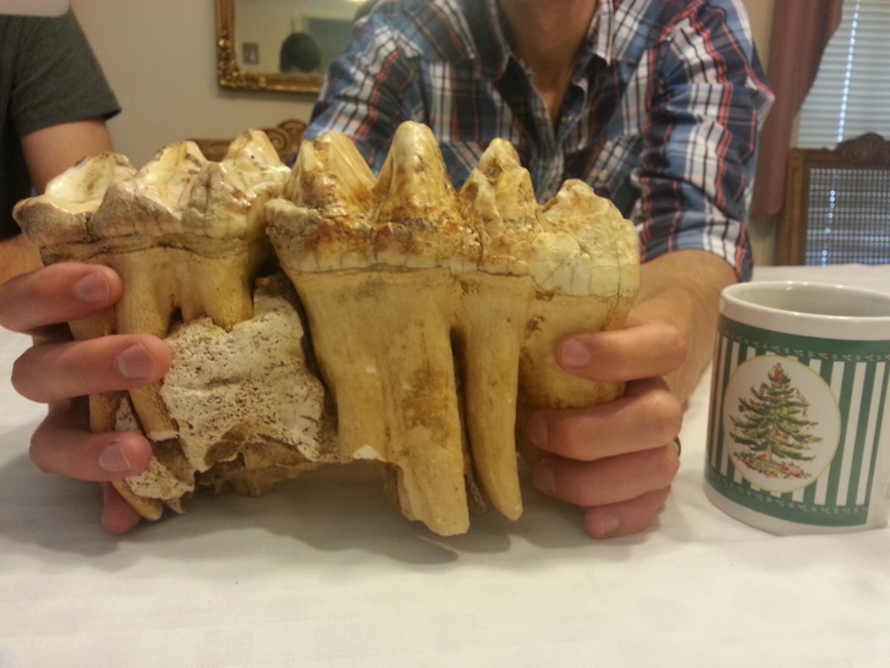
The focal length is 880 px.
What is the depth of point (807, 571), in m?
0.344
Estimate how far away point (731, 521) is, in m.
0.382
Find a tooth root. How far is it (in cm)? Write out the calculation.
Location: (394, 382)
Endpoints: (355, 274), (448, 534)
Span in pixels = √((448 - 355)² + (534 - 274)²) = 276 px
True span ≈ 10.8 cm
Distance from the camera = focal length × true span / span in pixels = 880 × 10.8 / 276 = 34.4 cm
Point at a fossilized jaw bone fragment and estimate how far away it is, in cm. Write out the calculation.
Location: (368, 305)
Endpoints: (45, 261), (617, 324)
Span in pixels = √((617 - 45)² + (324 - 261)²) = 575 px
True span ≈ 22.4 cm
Distance from the camera = focal length × true span / span in pixels = 880 × 22.4 / 575 = 34.3 cm
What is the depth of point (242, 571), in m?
0.344
